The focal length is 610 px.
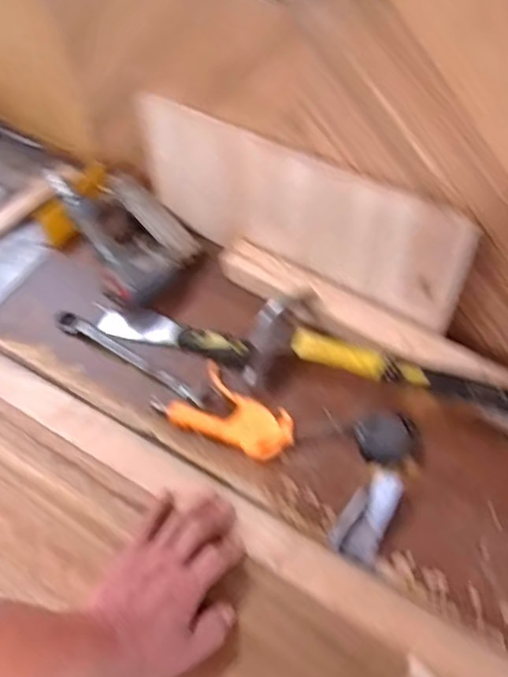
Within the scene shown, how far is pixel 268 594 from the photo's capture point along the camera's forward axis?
581 millimetres

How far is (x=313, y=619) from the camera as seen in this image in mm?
567

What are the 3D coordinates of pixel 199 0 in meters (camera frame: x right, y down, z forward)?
(-0.054, -0.336, 0.594)

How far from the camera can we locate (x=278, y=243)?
2.511 feet

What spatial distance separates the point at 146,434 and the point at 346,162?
373 millimetres

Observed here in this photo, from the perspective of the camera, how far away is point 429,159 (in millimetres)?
569

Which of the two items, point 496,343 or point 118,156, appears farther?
point 118,156

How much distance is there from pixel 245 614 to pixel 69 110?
713mm

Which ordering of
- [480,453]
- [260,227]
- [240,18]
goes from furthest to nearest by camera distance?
1. [260,227]
2. [480,453]
3. [240,18]

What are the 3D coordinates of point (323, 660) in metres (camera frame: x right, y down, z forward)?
(0.061, 0.283, 0.551)

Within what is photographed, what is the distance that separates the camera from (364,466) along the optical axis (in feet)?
2.172

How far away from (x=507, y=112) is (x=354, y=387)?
1.047 feet

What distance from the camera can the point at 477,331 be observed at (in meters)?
0.692

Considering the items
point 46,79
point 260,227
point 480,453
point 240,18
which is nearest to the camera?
point 240,18

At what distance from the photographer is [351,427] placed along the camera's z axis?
67.8cm

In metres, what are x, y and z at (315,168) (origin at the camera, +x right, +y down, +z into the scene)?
(0.066, -0.183, 0.649)

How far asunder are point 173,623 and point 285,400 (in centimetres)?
25.6

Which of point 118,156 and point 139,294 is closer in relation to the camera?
point 139,294

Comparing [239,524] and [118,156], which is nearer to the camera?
[239,524]

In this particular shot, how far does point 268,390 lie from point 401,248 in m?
0.217

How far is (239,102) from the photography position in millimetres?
652

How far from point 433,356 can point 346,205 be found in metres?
0.205

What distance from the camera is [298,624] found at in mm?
567
